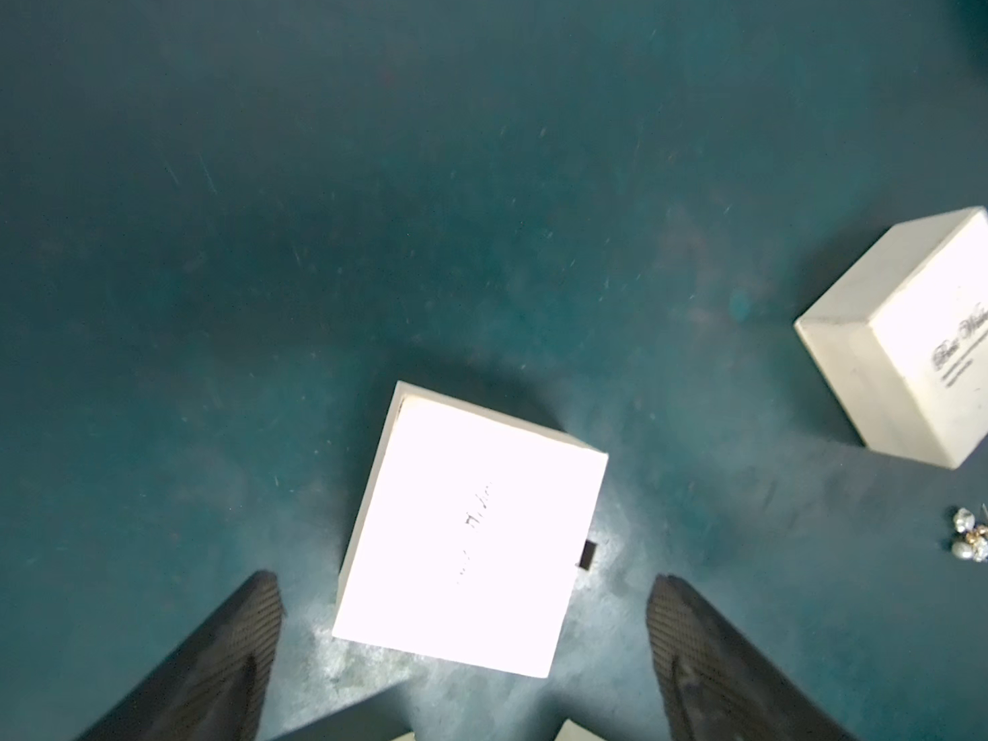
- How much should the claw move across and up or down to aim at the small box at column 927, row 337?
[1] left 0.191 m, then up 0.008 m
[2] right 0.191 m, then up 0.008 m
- [2]
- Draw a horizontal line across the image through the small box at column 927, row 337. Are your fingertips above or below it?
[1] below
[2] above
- [1]
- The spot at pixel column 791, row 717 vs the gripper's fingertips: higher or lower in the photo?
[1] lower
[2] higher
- [1]
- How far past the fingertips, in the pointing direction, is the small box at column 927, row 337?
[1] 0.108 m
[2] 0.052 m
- [1]
